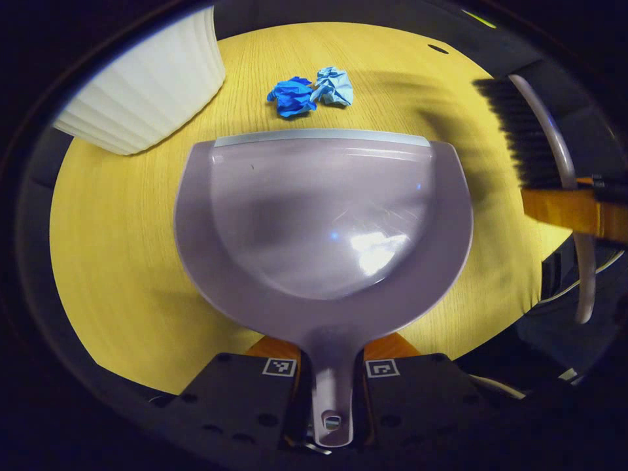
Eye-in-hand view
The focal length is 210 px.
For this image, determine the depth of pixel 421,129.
~7.7 inches.
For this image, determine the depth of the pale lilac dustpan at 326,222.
~6.1 inches.
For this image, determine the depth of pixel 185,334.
~6.3 inches.
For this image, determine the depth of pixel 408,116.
~7.8 inches.
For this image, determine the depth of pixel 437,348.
~6.3 inches.
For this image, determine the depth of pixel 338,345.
~4.0 inches.
